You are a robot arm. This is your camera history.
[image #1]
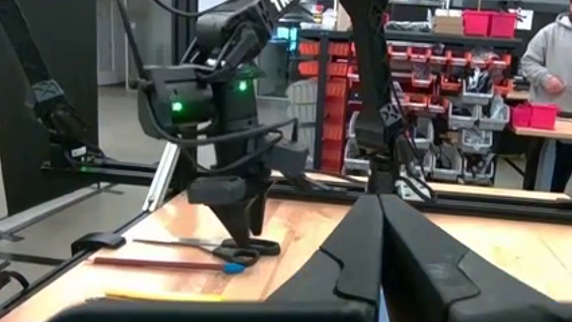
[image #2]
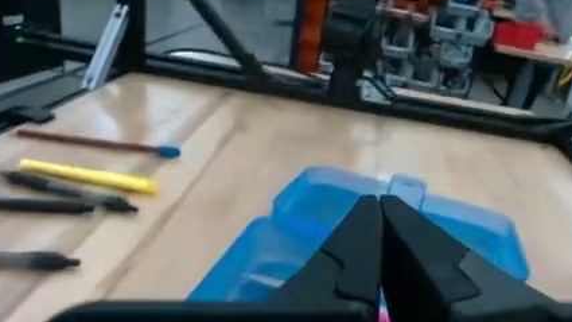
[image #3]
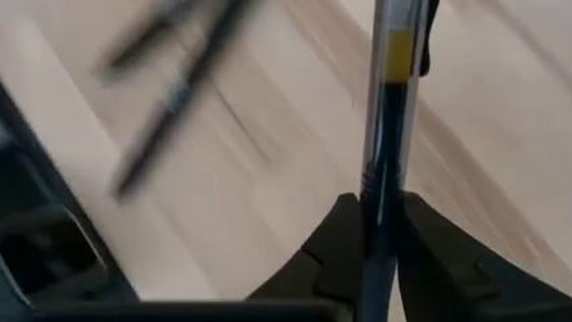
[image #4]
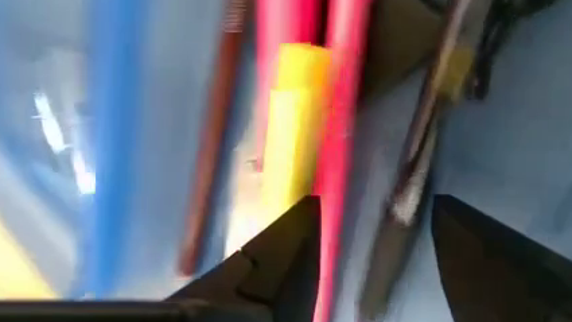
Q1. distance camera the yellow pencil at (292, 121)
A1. The camera is 0.10 metres from the yellow pencil at (292, 121).

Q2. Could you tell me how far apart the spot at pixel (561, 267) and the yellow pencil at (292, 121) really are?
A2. That's roughly 0.06 metres.

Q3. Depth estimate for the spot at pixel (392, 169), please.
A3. 0.12 metres or so.

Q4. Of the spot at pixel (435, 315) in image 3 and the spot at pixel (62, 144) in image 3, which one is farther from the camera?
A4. The spot at pixel (62, 144) in image 3 is farther.

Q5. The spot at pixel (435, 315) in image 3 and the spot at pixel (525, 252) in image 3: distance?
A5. 0.12 metres or so.

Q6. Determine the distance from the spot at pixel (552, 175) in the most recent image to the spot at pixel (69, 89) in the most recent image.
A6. approx 0.18 metres

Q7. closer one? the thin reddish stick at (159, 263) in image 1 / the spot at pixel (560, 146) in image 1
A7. Looks like the thin reddish stick at (159, 263) in image 1.

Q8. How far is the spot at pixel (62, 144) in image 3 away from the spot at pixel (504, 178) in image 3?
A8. I'd say 0.23 metres.

